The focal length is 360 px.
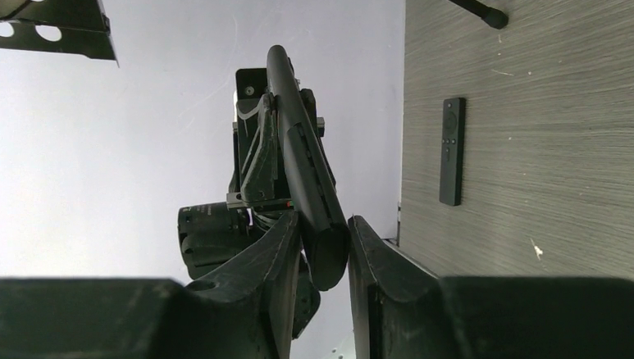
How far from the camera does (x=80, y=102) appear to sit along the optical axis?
618mm

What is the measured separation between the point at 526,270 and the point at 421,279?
37.1 cm

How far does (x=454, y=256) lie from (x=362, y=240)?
0.450 m

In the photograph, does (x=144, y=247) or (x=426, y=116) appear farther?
(x=144, y=247)

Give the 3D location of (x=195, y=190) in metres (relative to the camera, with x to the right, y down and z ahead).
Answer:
(-0.229, 0.021, 0.681)

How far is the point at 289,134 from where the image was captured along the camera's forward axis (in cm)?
16.3

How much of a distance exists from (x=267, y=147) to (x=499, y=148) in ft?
1.049

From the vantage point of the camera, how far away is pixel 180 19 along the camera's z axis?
62.7cm

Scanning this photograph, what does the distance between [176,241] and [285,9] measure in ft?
1.570

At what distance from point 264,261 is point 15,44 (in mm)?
474

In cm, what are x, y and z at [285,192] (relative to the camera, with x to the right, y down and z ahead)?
(-2.1, 0.9, 25.0)

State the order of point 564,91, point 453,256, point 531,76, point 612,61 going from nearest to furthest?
point 612,61
point 564,91
point 531,76
point 453,256

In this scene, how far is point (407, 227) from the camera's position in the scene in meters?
0.649

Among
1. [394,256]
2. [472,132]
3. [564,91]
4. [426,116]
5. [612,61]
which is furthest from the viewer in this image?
[426,116]

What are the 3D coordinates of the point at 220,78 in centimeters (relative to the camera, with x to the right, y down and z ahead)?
(-17.5, -18.4, 65.2)

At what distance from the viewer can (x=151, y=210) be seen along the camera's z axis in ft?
2.178

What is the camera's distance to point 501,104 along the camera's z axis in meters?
0.406

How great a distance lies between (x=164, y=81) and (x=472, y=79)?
507mm

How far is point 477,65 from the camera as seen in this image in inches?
17.47

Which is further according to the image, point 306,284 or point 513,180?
point 513,180

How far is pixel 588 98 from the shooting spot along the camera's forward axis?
0.303 meters

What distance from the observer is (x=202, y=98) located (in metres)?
0.652
